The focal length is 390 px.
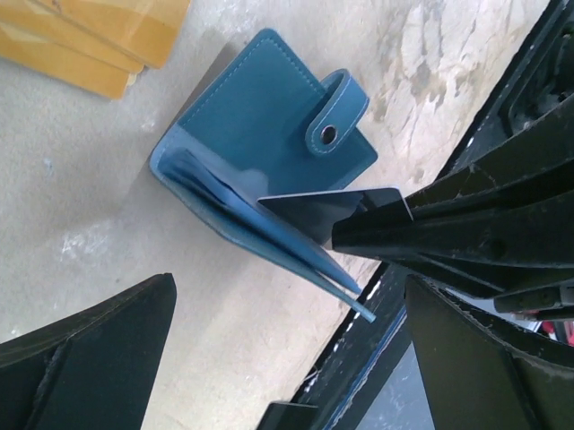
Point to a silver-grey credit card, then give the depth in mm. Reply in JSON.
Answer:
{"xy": [317, 210], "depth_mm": 171}

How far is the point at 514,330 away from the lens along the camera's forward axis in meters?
0.088

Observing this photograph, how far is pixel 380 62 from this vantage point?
0.797ft

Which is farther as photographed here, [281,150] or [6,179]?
[281,150]

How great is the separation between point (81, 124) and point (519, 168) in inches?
6.44

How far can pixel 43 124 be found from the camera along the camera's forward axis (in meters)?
0.148

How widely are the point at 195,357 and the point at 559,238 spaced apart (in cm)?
19.9

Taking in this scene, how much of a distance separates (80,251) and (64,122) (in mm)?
55

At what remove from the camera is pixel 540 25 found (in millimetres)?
349

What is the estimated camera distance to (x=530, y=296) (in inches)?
5.90

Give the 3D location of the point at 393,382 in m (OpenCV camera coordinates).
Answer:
(0.112, 0.177, 0.398)

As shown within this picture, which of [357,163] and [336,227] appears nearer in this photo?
[336,227]

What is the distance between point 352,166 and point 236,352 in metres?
0.141

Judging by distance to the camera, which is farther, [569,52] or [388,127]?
[569,52]

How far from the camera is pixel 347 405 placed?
353 millimetres

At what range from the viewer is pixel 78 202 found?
165 millimetres

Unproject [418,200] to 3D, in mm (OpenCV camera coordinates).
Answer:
(54, -6, 156)

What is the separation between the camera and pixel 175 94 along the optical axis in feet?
0.570
